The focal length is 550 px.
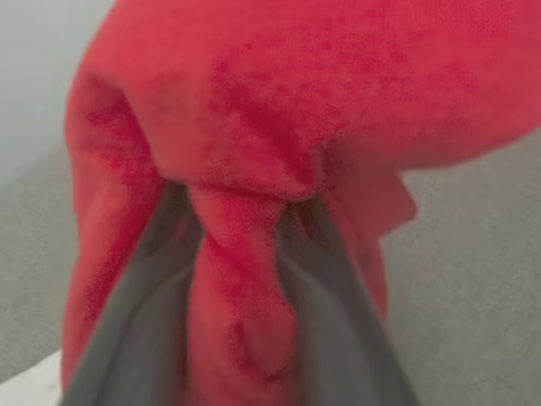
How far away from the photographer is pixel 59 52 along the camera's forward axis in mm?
537

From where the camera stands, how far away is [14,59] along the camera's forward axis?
506mm

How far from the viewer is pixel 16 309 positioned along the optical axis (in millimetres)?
313

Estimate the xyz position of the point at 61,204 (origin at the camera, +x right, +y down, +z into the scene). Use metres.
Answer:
(-0.139, 0.001, 0.370)

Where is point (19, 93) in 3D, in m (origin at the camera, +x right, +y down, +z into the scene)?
(-0.243, -0.107, 0.526)

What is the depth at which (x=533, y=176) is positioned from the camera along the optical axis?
32.4cm

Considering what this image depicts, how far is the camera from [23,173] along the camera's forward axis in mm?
404

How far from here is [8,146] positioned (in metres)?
0.540

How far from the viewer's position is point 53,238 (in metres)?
0.347

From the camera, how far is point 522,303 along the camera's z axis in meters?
0.276

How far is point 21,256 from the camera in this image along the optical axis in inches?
13.49
